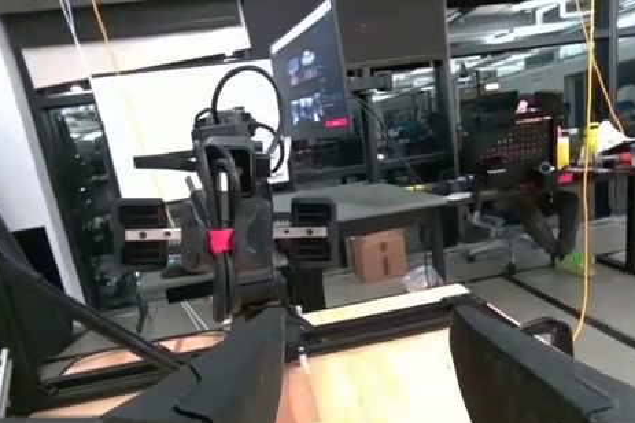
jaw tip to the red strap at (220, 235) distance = 259 mm
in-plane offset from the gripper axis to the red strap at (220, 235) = 98 mm to the left and 59 mm down
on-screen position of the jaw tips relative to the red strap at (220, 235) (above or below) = below
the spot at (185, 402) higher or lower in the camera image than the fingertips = lower
